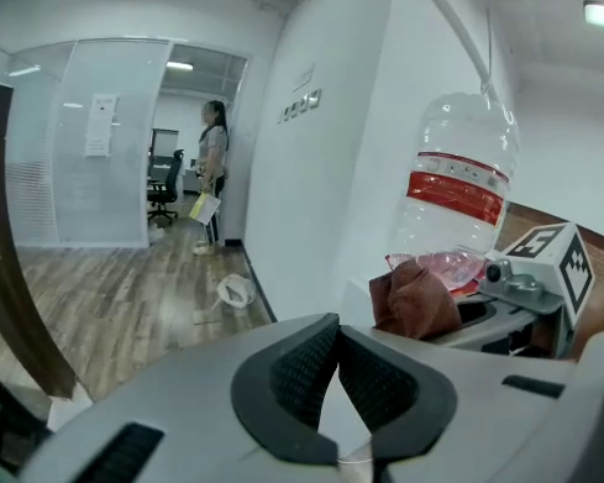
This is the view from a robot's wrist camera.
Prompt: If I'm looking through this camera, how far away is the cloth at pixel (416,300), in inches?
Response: Close to 4.3in.

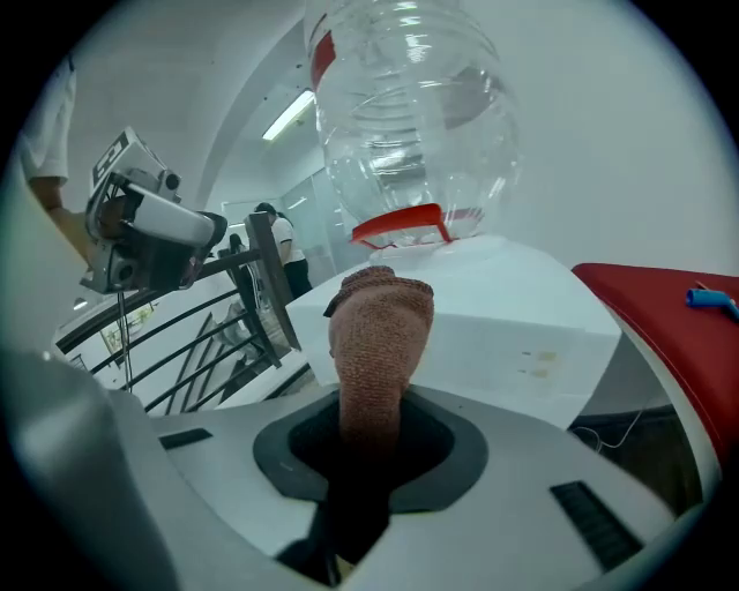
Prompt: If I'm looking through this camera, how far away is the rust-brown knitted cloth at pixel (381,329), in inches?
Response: Close to 3.0in.

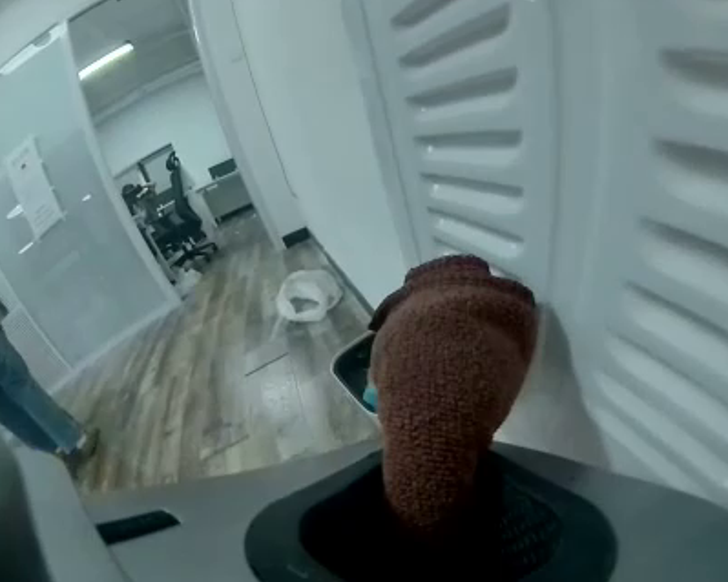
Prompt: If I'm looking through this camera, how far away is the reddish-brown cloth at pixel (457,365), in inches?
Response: Close to 2.6in.

